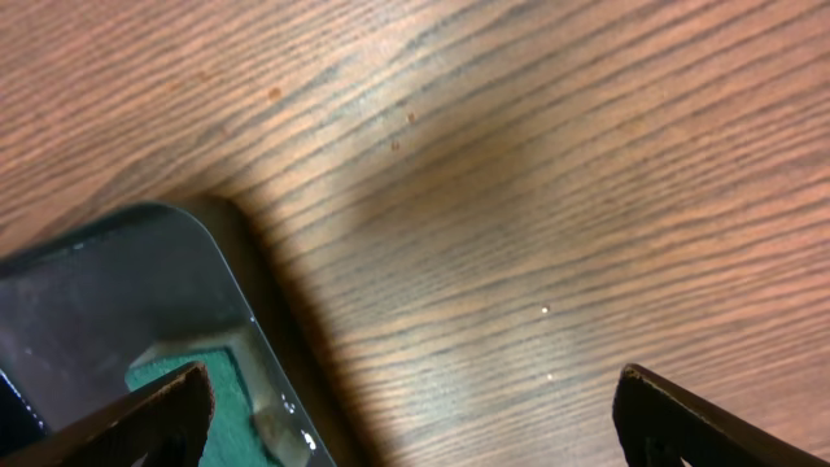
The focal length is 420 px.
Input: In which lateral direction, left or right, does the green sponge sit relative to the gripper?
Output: left
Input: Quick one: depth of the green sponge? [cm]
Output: 20.9
